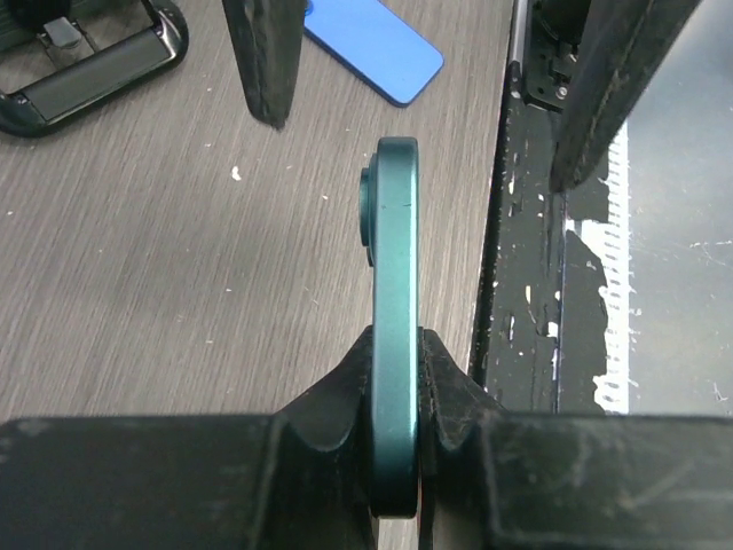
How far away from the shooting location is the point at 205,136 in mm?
353

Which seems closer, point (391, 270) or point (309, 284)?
point (391, 270)

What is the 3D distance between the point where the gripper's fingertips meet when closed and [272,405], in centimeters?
18.8

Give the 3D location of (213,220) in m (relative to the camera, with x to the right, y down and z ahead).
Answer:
(-0.101, -0.036, 0.337)

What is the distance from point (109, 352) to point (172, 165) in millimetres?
127

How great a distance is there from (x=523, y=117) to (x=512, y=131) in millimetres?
21

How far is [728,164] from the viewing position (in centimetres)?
49.0

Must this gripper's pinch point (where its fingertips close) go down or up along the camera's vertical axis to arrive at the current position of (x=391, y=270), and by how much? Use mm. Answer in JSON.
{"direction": "up", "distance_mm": 19}

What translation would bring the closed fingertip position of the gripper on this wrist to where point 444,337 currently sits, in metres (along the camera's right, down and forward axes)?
(0.049, 0.026, 0.207)

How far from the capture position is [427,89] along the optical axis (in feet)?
1.364

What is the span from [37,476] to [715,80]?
2.241ft

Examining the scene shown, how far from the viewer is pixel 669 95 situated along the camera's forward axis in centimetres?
49.6

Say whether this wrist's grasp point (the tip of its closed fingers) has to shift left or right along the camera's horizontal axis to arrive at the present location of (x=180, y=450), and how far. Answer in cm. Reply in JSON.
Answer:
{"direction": "left", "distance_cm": 2.1}

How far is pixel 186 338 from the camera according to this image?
312 millimetres

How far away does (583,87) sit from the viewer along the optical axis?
0.318ft

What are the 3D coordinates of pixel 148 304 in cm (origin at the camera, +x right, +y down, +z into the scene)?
(-13.2, 1.8, 31.2)

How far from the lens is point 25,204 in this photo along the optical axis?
12.26 inches

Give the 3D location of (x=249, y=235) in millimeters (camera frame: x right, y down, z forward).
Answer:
(-78, -27, 341)

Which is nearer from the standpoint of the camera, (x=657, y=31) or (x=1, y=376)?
(x=657, y=31)

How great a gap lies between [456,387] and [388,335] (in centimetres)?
2.1

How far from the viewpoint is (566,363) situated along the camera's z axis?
1.219ft

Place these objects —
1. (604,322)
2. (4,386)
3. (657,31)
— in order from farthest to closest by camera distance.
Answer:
(604,322), (4,386), (657,31)

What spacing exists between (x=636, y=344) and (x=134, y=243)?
38.4 centimetres

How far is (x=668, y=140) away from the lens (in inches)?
18.75

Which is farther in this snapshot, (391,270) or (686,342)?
(686,342)

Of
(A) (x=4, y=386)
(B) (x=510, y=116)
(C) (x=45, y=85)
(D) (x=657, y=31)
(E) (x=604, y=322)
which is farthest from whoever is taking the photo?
(B) (x=510, y=116)

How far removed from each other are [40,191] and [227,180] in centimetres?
10.9
